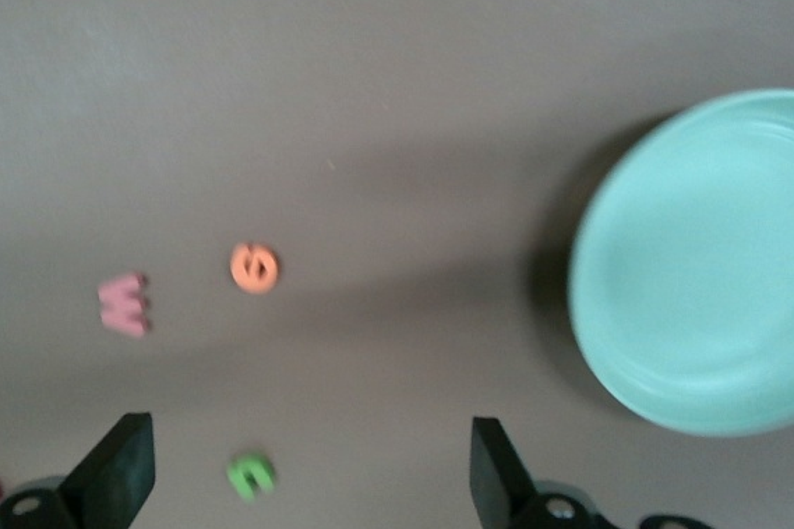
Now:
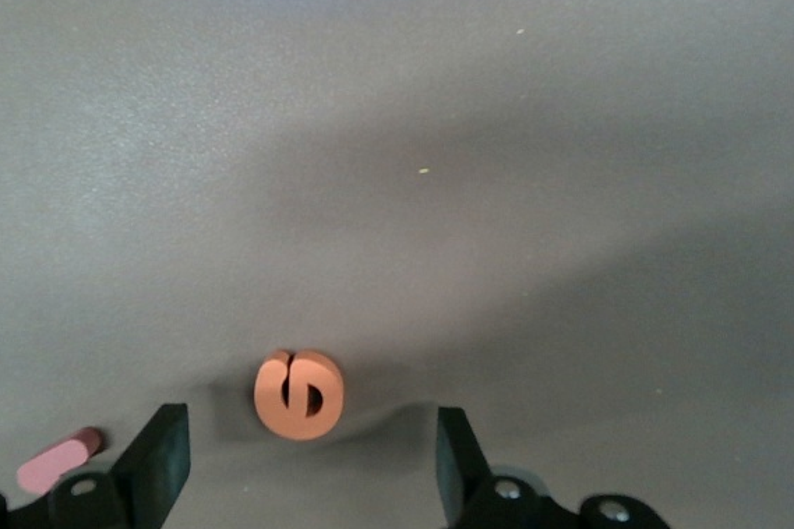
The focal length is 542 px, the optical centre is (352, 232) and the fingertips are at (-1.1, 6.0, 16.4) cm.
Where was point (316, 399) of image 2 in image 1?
[263, 272]
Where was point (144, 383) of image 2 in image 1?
[170, 252]
